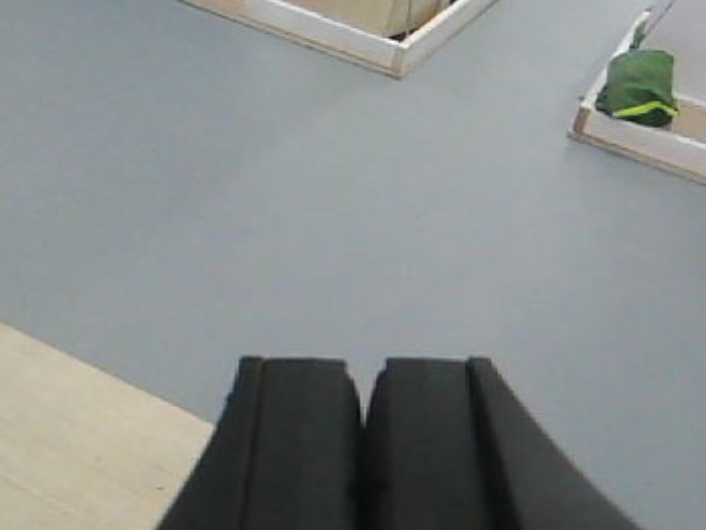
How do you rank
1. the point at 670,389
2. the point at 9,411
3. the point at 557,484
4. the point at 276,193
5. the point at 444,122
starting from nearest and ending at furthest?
the point at 557,484 → the point at 9,411 → the point at 670,389 → the point at 276,193 → the point at 444,122

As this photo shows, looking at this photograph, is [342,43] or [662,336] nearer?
[662,336]

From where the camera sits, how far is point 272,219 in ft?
6.775

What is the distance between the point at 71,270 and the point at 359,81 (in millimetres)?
1184

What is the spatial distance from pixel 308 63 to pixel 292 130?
428 millimetres

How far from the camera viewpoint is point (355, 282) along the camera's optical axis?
1.944 metres

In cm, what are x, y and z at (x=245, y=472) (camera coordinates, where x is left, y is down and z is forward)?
(0.9, 1.8, 9.2)

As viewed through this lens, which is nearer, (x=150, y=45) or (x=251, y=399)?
(x=251, y=399)

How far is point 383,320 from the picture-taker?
186.0 centimetres

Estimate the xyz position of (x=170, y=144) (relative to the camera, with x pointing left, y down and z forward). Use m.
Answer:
(0.407, -0.270, 2.242)

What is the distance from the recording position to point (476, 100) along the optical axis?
9.144 ft

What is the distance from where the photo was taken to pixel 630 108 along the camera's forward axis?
2.652 m

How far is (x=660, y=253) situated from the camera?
227.9 centimetres

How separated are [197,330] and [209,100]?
901 millimetres

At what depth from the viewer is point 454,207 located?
7.433ft

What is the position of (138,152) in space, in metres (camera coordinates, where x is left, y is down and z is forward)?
(0.465, -0.245, 2.181)

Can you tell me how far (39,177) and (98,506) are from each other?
0.885 metres

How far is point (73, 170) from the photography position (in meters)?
2.076

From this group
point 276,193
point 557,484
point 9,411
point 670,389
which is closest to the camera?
point 557,484

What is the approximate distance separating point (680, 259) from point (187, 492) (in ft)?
7.558

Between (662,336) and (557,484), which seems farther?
(662,336)

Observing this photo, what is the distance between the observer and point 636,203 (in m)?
2.464

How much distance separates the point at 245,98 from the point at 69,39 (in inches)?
20.05
